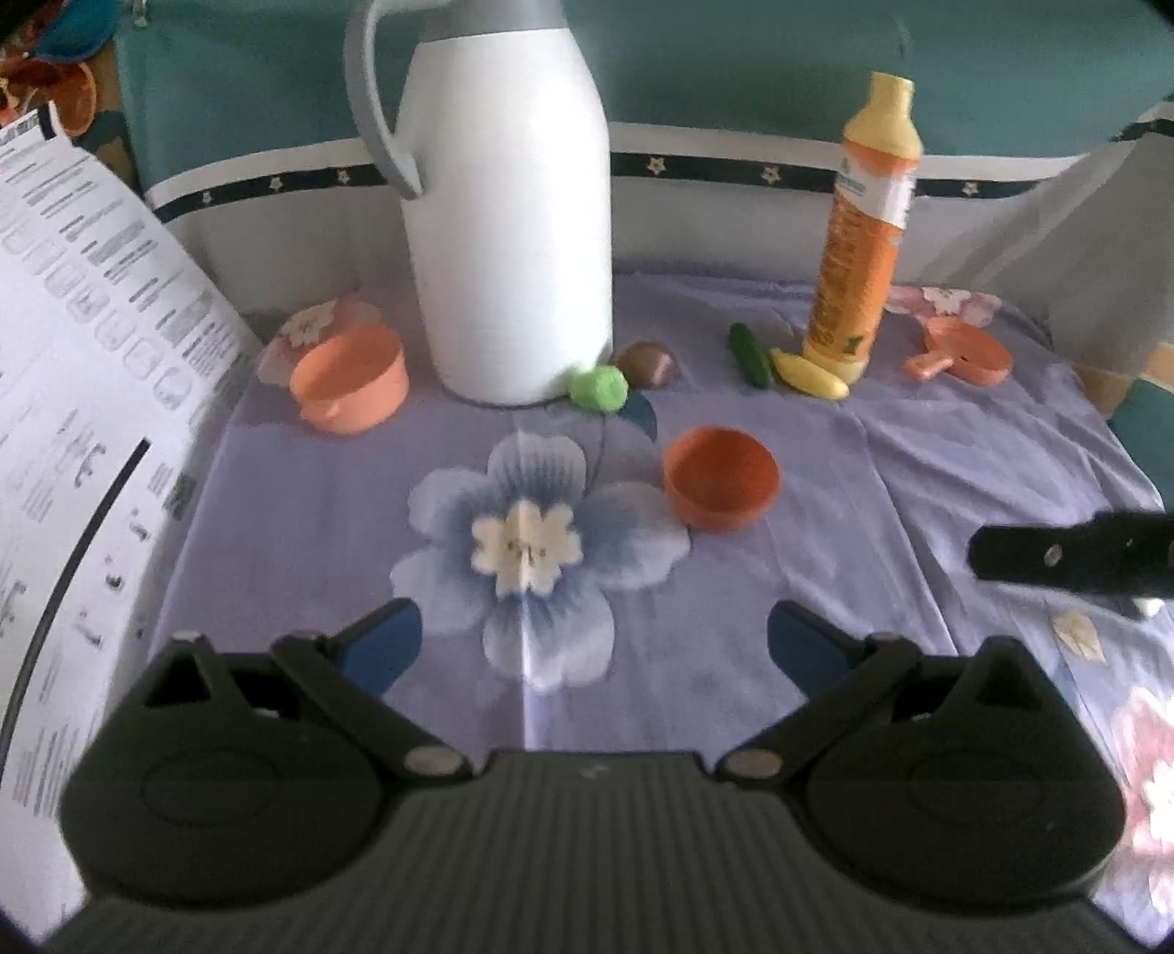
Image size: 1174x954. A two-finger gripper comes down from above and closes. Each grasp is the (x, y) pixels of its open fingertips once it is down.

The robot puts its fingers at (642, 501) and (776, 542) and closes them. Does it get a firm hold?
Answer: Yes

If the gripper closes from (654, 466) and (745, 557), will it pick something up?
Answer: Yes

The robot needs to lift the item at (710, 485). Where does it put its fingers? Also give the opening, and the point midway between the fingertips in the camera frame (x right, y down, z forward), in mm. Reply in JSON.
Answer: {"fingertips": [[645, 481], [787, 511]], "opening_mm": 87, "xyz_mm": [74, 17, 313]}

